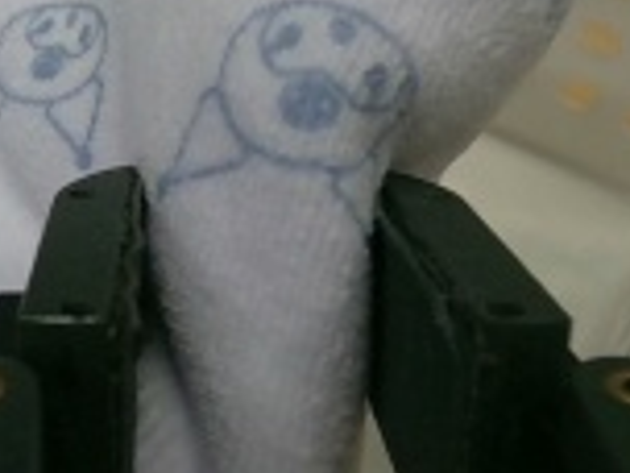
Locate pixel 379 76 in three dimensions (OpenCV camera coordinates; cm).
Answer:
(0.6, -1.6, 9.0)

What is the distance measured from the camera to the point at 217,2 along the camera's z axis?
0.310 ft

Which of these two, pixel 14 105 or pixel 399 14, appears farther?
pixel 14 105

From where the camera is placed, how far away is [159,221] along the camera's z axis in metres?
0.10

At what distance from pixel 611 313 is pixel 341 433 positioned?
12.3 centimetres

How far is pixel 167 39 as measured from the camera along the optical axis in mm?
100

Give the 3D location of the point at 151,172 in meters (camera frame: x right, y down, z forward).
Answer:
(-0.018, -0.007, 0.099)

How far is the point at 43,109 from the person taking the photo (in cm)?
12.0

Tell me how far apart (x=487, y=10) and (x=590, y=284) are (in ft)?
0.40

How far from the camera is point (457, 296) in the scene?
0.08 metres

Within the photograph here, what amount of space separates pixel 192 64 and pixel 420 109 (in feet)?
0.08

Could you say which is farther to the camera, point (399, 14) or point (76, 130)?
point (76, 130)

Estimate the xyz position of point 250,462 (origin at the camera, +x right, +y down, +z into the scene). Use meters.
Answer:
(-0.007, 0.022, 0.089)

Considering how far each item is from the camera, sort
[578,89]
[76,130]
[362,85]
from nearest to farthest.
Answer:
[362,85] → [76,130] → [578,89]

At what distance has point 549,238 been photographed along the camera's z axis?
0.21 meters

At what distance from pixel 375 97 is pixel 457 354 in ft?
0.09

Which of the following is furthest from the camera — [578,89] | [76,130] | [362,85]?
[578,89]

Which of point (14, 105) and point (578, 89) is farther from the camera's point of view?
point (578, 89)

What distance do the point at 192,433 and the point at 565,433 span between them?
0.04m

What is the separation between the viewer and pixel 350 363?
91 mm

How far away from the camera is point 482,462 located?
76 mm

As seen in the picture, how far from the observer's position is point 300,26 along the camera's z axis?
0.296 ft
